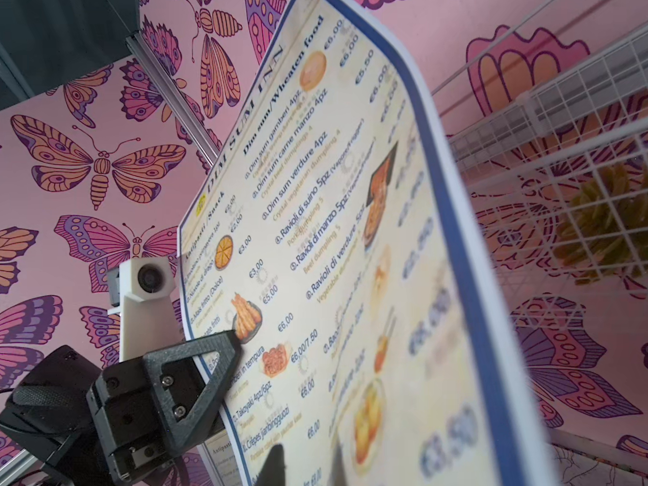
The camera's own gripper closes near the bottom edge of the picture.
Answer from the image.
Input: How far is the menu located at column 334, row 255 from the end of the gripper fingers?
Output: Roughly 7.7 cm.
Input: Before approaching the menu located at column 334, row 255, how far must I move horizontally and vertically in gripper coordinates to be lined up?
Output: Right 0.9 cm and up 3.2 cm.
